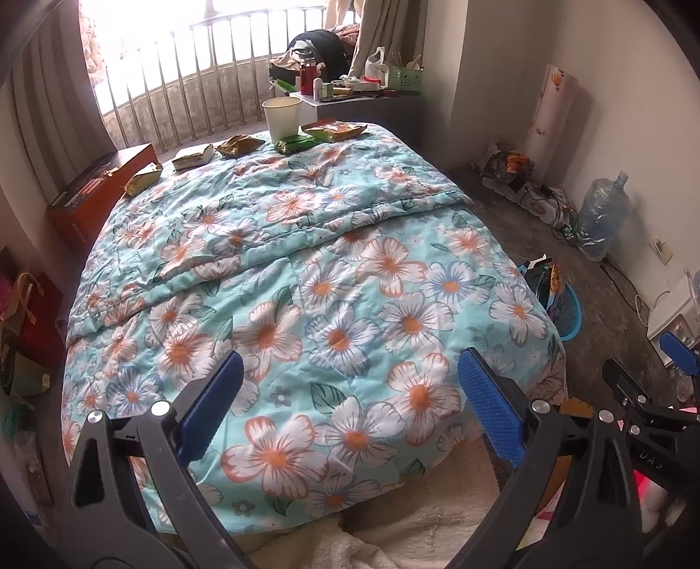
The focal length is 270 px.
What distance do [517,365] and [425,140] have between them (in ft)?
4.758

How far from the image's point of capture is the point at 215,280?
26.3cm

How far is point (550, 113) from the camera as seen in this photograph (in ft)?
2.925

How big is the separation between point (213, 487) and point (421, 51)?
1.714m

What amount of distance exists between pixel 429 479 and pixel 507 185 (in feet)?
4.476

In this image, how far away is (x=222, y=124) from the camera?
1844 mm

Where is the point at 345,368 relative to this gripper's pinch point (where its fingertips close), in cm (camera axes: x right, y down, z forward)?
(-0.5, 3.9, 8.0)

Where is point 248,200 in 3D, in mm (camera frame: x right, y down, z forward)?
(-139, -104, 333)

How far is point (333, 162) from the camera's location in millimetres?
388

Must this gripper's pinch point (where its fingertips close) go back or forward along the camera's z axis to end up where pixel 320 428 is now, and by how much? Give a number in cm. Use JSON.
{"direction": "forward", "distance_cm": 4.7}

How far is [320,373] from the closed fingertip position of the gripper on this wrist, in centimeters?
9.0

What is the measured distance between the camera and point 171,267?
0.257m

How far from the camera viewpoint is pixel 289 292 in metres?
0.255

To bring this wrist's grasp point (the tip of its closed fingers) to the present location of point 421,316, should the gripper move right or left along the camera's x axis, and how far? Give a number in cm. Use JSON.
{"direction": "right", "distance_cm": 6.4}

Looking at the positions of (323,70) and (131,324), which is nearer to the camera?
(131,324)

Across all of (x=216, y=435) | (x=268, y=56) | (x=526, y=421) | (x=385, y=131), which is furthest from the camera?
(x=268, y=56)

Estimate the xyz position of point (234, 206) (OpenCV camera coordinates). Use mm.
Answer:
(-154, -94, 322)

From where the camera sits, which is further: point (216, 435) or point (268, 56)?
point (268, 56)

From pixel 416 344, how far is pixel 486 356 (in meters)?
0.065

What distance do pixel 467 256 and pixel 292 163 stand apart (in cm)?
29.2

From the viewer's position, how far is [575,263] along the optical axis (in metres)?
0.961

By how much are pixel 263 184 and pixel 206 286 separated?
0.183 meters

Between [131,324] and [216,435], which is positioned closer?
[216,435]

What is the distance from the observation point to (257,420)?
179mm

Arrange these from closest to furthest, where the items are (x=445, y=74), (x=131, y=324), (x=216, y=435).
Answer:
(x=216, y=435) < (x=131, y=324) < (x=445, y=74)

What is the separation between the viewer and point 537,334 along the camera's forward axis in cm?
21.9

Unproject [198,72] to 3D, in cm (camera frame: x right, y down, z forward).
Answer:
(-121.2, -162.1, 138.2)
